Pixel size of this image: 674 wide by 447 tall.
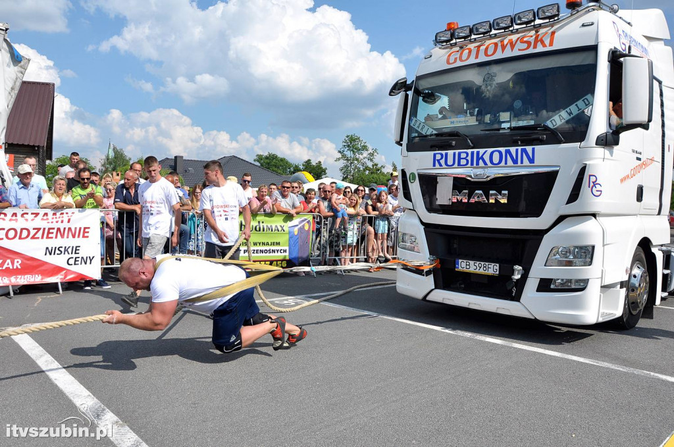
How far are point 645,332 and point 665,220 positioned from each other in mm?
1538

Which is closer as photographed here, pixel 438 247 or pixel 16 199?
pixel 438 247

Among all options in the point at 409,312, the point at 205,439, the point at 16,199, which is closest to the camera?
the point at 205,439

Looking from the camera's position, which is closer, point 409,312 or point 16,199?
point 409,312

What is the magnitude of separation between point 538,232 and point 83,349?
185 inches

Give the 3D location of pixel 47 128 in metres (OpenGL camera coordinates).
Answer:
(-14.80, 4.88, -26.05)

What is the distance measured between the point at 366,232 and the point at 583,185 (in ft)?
23.5

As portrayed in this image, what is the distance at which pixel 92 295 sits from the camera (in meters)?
7.64

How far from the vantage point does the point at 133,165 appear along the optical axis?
9.20 meters

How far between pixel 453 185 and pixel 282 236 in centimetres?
513

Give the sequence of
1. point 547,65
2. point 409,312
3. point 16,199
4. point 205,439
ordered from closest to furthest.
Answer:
point 205,439 < point 547,65 < point 409,312 < point 16,199

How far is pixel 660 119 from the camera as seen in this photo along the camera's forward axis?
6227mm

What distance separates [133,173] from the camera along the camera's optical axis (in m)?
8.58

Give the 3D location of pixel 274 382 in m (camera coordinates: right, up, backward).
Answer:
(-0.50, -1.27, -4.08)

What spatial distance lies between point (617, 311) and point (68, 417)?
17.3 ft

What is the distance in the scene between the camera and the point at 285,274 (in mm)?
10227

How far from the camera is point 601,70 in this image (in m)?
5.19

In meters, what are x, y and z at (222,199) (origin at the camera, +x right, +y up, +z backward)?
(-1.49, 0.31, -6.62)

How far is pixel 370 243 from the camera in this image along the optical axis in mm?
11977

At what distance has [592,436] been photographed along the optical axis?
324 centimetres

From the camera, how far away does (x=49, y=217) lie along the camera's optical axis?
783 centimetres

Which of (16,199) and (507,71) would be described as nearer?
(507,71)

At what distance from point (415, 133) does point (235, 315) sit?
3440 millimetres
